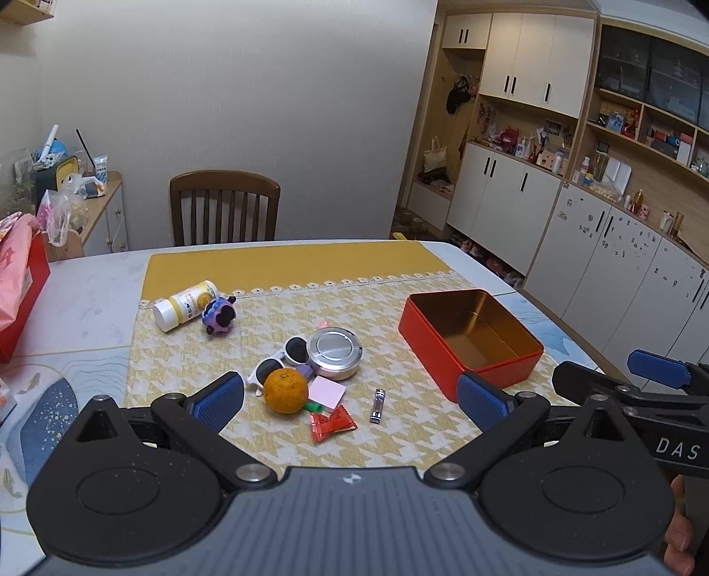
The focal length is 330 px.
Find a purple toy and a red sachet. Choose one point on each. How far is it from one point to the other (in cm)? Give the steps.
Purple toy: pixel (220, 316), depth ≈ 44.5 cm
Red sachet: pixel (333, 422), depth ≈ 36.0 cm
Difference in the image plane ≈ 20.2 cm
Depth difference = 44.5 − 36.0 = 8.5 cm
Total distance = √(difference in the image plane² + depth difference²) = √(20.2² + 8.5²) = 21.9 cm
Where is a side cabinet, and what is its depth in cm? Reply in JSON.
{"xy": [102, 212], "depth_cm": 74.6}
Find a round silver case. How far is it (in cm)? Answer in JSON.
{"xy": [335, 352], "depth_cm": 43.5}
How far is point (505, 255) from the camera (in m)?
2.428
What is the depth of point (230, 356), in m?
0.438
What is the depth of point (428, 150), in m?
3.131
